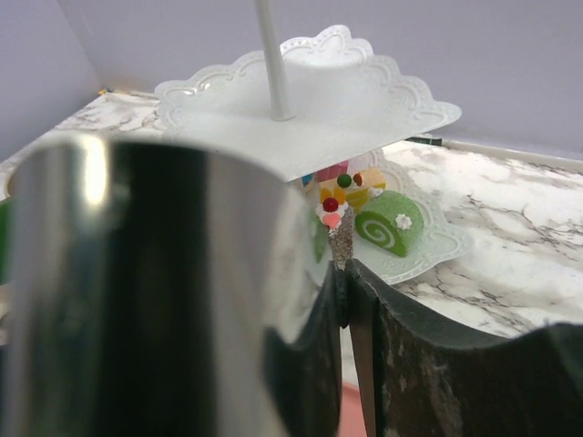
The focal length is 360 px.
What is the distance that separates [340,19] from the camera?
42.7cm

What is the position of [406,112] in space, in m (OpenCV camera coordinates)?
(0.081, -0.078, 0.255)

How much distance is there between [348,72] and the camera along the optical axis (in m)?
0.312

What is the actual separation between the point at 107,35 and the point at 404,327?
72.7 cm

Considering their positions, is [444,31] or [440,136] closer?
[444,31]

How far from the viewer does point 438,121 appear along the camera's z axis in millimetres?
234

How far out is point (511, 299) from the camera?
0.301 m

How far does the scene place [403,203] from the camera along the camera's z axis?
32.2 cm

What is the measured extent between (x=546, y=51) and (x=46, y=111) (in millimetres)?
743

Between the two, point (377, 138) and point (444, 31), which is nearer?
point (377, 138)

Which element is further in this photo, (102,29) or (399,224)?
(102,29)

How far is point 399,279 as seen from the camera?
32.1cm

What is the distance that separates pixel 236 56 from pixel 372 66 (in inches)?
11.61

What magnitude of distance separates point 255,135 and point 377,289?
0.202m

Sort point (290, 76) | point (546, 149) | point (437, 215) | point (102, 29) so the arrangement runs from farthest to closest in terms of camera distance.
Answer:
point (102, 29) > point (546, 149) > point (437, 215) > point (290, 76)

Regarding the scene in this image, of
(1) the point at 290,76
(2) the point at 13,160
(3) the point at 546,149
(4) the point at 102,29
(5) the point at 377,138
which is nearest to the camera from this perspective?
(5) the point at 377,138

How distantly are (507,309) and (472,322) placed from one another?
1.34 inches

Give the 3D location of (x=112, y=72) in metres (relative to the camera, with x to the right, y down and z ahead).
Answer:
(-0.346, -0.283, 0.672)

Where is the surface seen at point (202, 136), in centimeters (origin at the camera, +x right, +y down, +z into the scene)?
(-7.4, -6.9, 28.9)

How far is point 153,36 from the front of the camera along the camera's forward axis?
57.1 cm

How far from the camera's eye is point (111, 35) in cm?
60.7

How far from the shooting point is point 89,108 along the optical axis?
62.5 cm

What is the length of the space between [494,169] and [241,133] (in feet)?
0.983
